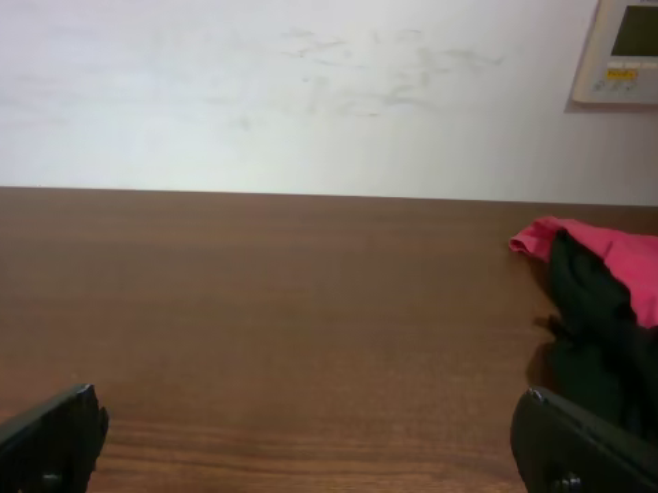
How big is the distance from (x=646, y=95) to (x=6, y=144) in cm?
83.3

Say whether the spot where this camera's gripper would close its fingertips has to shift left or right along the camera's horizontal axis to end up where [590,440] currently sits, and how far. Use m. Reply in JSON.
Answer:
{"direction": "right", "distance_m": 0.047}

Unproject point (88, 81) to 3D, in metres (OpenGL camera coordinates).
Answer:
(-0.301, 0.207, -0.538)

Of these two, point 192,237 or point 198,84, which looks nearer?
point 192,237

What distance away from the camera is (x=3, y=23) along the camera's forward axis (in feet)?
1.646

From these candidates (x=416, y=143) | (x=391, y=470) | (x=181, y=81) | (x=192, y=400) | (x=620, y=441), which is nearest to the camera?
(x=620, y=441)

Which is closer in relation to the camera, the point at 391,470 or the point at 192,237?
the point at 391,470

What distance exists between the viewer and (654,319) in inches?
13.55

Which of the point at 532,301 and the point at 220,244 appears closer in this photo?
the point at 532,301

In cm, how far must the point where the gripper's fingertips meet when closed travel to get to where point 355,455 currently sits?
20.2

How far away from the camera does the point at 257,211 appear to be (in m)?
0.569

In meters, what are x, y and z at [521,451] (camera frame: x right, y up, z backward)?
(0.040, -0.043, -0.094)

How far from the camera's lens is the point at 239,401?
30.2cm

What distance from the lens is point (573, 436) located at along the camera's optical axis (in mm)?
77

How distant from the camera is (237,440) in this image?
0.902ft

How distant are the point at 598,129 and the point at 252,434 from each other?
583 millimetres

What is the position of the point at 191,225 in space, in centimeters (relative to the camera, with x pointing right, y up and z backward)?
(-16.5, 2.5, -52.5)

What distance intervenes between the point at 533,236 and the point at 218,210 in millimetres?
382

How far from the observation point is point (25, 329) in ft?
1.147

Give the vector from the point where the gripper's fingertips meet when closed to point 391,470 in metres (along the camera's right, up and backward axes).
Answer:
(0.042, -0.099, -0.171)

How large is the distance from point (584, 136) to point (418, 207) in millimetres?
238

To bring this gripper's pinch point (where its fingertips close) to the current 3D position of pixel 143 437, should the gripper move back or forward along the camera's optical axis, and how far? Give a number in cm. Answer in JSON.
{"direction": "forward", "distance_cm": 17.7}

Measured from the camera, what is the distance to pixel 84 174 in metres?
0.597

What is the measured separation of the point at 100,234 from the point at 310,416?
342mm

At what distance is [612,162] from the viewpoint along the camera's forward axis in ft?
2.045

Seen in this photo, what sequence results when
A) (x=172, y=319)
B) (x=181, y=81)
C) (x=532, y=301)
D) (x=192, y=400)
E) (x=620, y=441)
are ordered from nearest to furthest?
1. (x=620, y=441)
2. (x=192, y=400)
3. (x=172, y=319)
4. (x=532, y=301)
5. (x=181, y=81)

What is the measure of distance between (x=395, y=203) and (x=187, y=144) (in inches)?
11.47
